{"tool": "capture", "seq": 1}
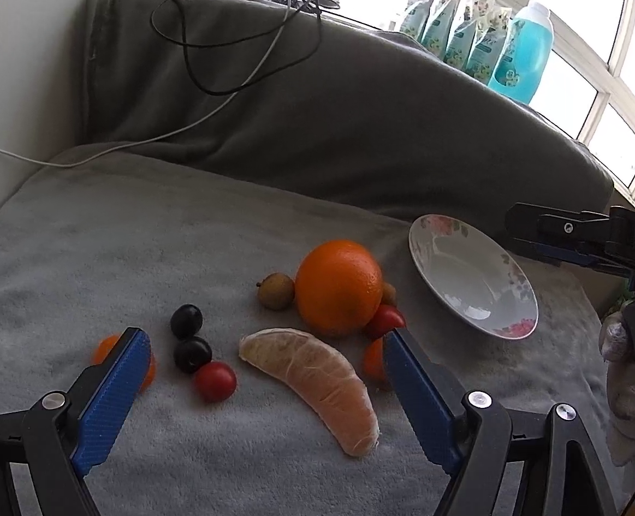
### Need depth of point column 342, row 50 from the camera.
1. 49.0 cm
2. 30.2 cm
2

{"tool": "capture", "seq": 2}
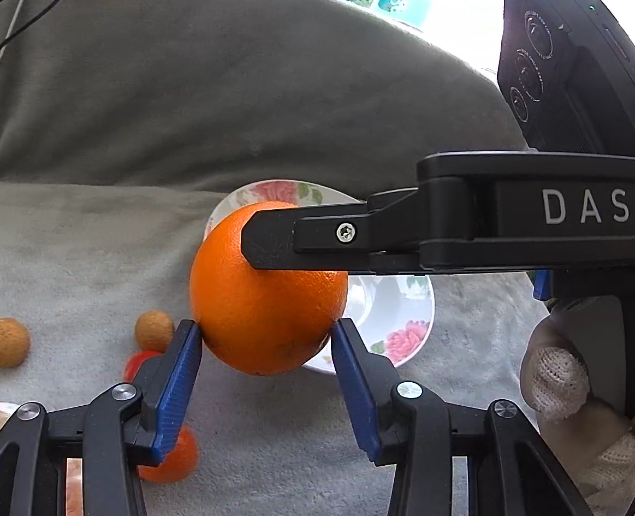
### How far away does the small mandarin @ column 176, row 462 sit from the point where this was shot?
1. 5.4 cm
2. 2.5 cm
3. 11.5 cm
3

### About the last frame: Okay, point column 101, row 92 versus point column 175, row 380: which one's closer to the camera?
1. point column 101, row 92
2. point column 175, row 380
2

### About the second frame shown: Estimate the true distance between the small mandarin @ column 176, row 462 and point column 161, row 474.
0.9 cm

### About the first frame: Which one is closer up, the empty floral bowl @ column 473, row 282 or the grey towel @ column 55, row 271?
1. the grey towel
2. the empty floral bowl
1

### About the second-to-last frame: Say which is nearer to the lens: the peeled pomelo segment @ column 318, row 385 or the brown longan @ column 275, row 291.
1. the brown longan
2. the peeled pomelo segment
2

